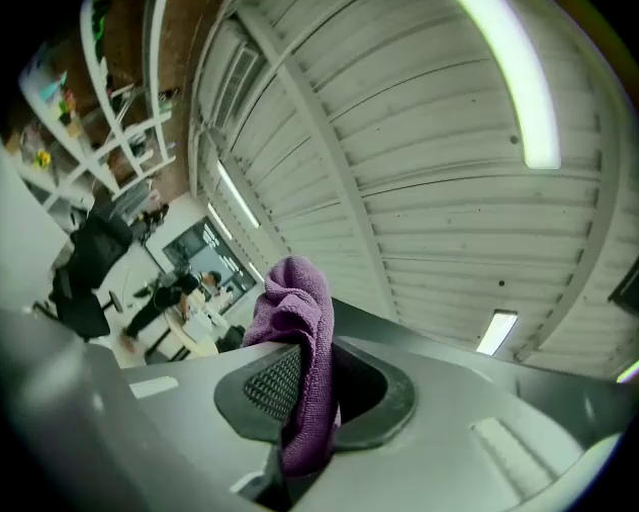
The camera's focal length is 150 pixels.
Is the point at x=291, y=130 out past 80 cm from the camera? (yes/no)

yes

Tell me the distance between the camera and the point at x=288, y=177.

182 cm

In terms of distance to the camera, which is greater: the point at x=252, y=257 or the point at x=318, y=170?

the point at x=252, y=257

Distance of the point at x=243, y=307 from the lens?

407 cm

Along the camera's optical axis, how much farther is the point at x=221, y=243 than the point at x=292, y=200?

201 cm

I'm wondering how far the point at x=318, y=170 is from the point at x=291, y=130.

53 cm

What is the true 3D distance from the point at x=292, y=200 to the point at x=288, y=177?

34 cm

